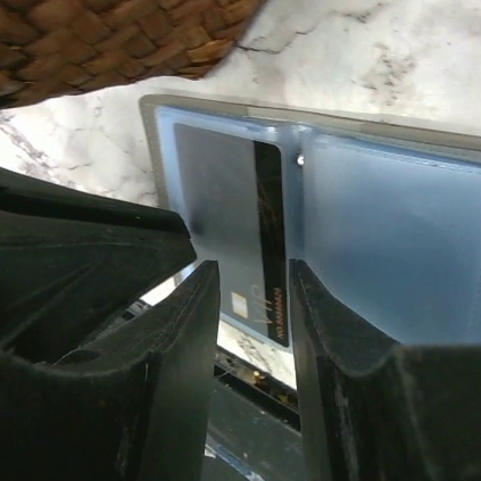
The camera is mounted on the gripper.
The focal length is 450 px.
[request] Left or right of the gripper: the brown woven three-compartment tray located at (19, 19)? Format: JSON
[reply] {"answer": "left"}
